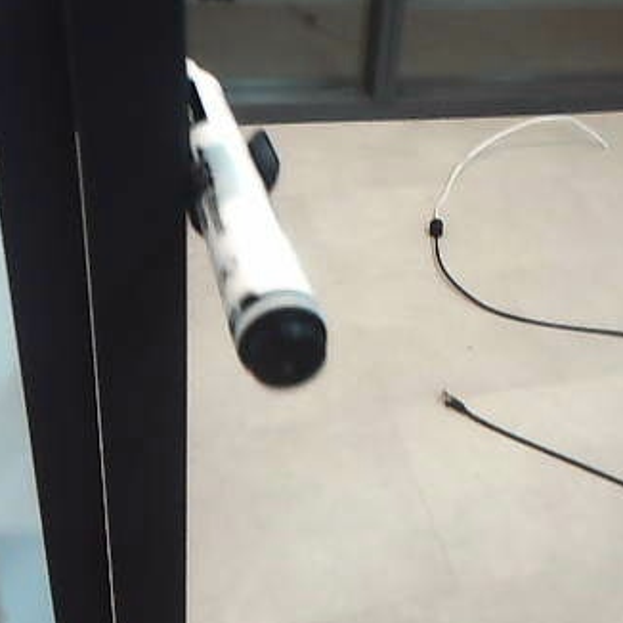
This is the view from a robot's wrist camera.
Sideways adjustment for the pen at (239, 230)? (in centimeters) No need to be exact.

Close to 2 cm to the left.

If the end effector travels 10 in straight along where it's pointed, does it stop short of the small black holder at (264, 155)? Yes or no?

no

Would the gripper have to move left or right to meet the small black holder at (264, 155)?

The answer is left.

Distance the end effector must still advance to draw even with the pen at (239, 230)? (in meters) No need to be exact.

Approximately 0.08 m.

